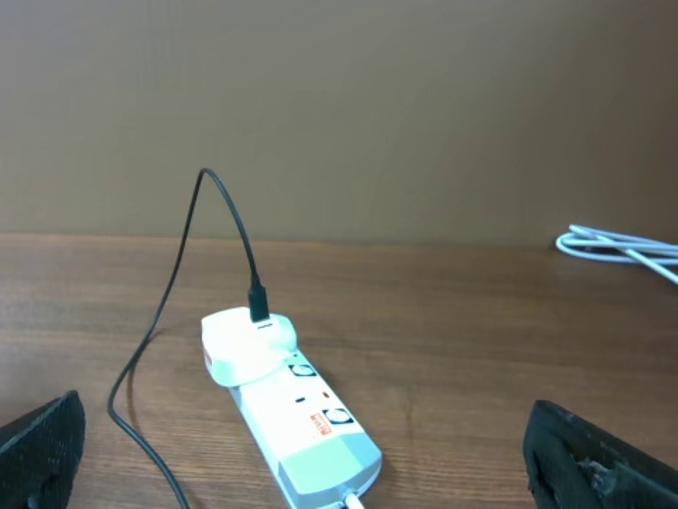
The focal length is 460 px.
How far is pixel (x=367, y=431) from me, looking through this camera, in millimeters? 335
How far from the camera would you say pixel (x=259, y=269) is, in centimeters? 56.0
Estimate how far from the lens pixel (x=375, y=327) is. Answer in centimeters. 45.6
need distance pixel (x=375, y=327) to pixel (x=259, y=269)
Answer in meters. 0.177
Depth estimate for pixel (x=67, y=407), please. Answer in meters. 0.085
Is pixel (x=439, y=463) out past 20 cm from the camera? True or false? true
